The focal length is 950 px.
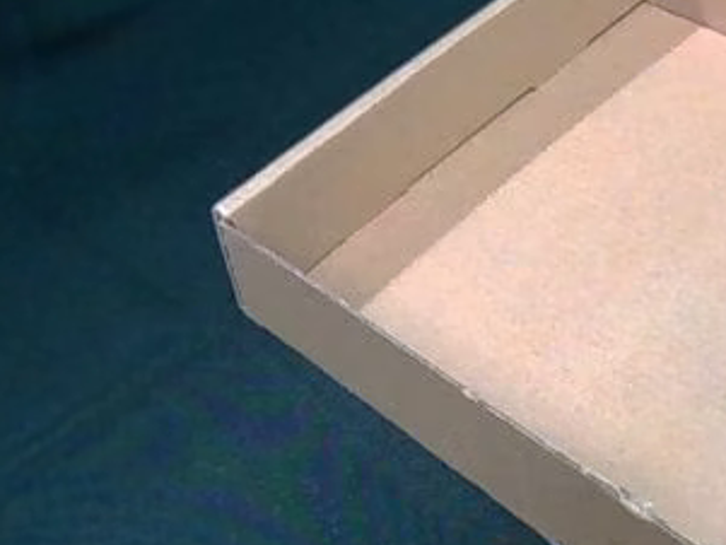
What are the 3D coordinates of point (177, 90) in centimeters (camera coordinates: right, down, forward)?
(-6.7, -6.5, 34.9)

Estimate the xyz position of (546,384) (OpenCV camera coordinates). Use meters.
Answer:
(0.048, 0.030, 0.252)

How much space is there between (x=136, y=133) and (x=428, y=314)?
13.1cm

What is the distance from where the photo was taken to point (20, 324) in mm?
278

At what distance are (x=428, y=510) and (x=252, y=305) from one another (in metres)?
0.078

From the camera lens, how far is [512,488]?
0.219 metres

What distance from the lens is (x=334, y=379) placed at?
10.14 inches

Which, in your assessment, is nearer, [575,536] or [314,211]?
[575,536]

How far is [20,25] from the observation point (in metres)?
0.382

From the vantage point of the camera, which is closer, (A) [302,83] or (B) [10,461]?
(B) [10,461]

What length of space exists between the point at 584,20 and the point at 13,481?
0.238 meters

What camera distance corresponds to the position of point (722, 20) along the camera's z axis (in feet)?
1.137

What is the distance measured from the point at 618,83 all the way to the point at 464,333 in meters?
0.121

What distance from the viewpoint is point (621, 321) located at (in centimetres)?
26.4

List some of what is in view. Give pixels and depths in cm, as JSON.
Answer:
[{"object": "box", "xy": [565, 505], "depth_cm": 20.5}]

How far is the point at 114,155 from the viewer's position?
327 mm

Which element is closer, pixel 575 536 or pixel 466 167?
pixel 575 536

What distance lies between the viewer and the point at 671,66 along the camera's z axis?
0.338 m
